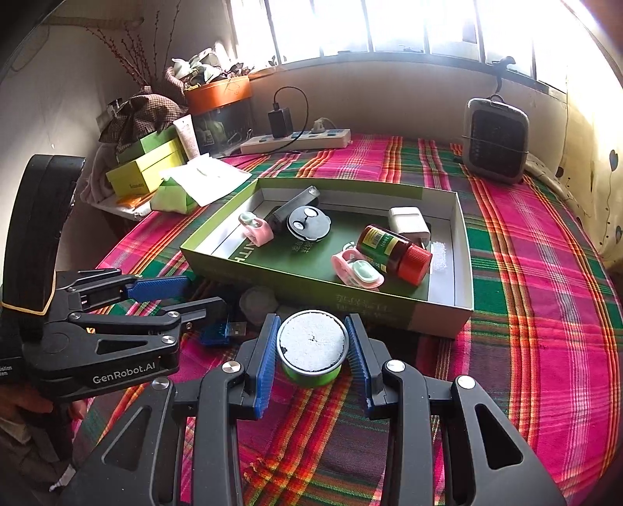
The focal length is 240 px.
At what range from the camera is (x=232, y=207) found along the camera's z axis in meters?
0.265

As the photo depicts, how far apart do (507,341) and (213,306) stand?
0.218m

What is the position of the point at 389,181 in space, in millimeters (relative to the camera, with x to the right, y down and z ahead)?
(115, -115, 318)

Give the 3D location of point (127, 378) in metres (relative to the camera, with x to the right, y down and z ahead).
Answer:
(-0.082, 0.053, 0.074)

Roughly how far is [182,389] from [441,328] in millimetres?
147

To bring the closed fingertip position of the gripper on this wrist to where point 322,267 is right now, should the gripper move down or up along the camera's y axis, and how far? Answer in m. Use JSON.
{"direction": "up", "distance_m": 0.031}

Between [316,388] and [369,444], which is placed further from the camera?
[316,388]

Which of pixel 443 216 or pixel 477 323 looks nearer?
pixel 477 323

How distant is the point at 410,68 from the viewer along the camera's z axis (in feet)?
1.283

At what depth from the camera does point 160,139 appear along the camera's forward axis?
0.482 meters

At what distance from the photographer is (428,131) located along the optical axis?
1.544ft

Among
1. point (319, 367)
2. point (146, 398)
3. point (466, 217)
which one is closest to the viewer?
point (146, 398)

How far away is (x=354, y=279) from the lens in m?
0.169

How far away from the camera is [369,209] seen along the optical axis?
26.0 cm

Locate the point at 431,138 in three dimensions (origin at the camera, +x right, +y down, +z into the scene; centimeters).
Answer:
(29.7, -30.0, 47.3)

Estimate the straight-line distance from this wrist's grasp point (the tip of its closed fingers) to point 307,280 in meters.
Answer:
0.036

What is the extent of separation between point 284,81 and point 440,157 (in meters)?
0.500

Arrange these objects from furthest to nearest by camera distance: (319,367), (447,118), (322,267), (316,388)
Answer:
(447,118) > (322,267) > (316,388) > (319,367)

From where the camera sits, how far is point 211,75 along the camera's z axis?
48.4cm

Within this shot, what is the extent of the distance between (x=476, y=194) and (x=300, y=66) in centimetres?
57.9

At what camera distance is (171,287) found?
17.5 centimetres

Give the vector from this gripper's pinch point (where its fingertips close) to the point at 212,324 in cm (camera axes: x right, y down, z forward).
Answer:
(-7.5, 1.2, 3.8)

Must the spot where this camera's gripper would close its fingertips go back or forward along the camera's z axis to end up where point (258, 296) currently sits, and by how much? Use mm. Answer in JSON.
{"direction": "forward", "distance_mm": 47}

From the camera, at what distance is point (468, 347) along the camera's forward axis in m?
0.132

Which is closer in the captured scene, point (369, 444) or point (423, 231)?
point (369, 444)

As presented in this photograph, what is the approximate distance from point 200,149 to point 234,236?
1.796ft

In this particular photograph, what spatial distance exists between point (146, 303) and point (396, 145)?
1.685 ft
